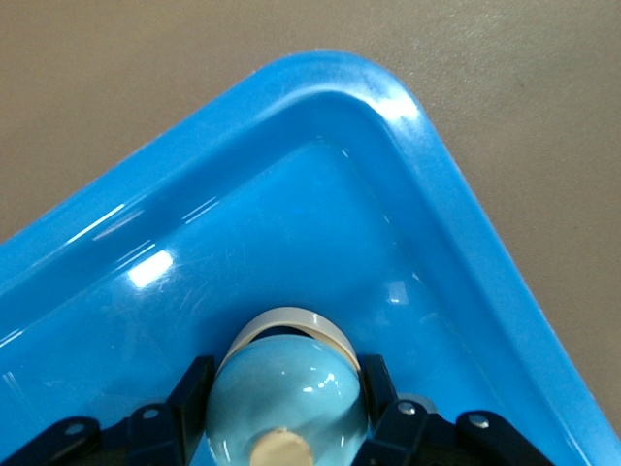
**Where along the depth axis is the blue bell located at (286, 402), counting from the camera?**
119 millimeters

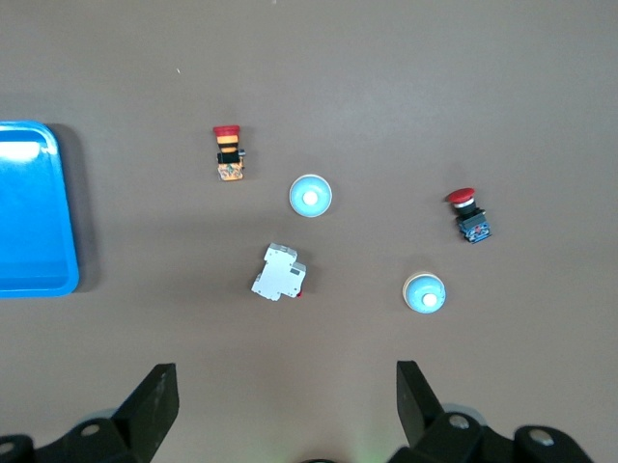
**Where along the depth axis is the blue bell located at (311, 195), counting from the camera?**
530 millimeters

